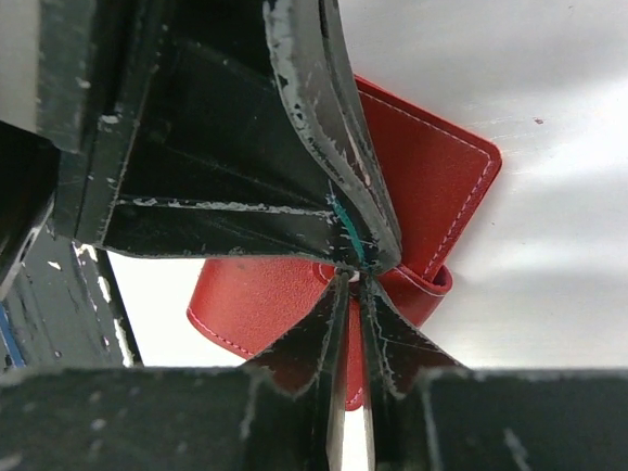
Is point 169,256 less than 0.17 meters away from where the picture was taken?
yes

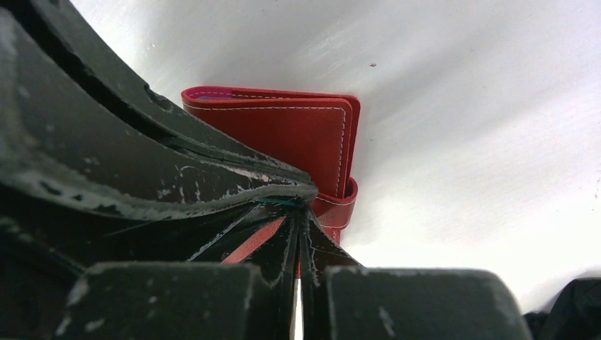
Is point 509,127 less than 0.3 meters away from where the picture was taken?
yes

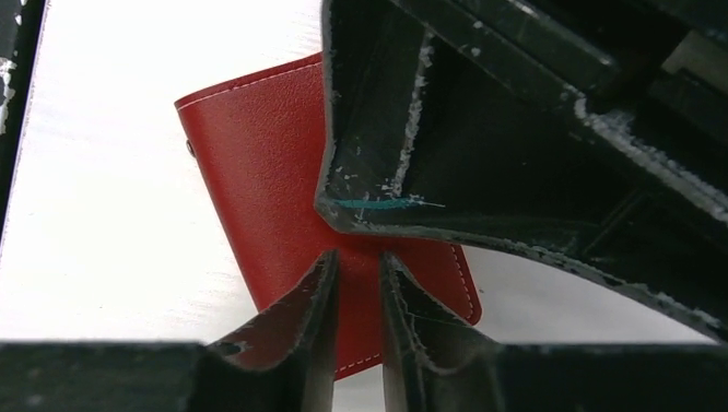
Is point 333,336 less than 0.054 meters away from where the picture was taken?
no

